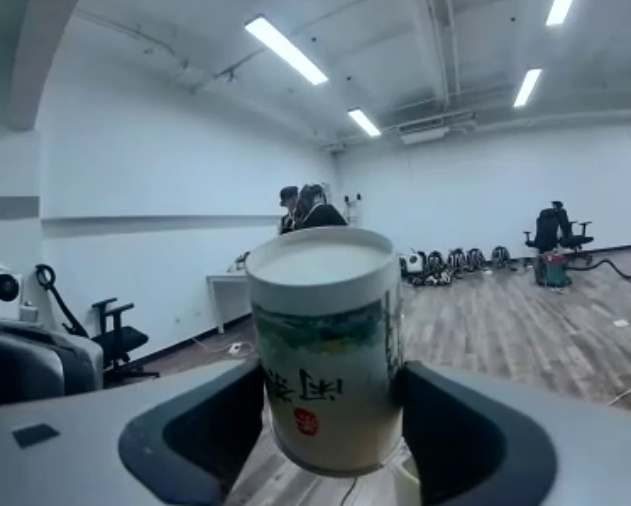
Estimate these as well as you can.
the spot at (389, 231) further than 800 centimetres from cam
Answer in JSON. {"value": false}
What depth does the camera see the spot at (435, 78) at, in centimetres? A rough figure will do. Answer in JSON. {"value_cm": 340}
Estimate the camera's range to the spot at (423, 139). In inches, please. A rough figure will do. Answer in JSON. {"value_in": 190}
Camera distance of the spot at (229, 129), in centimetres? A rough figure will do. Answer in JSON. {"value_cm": 342}
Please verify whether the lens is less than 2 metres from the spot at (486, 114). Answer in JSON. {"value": false}
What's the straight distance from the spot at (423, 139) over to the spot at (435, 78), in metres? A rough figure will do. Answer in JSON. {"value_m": 1.54}
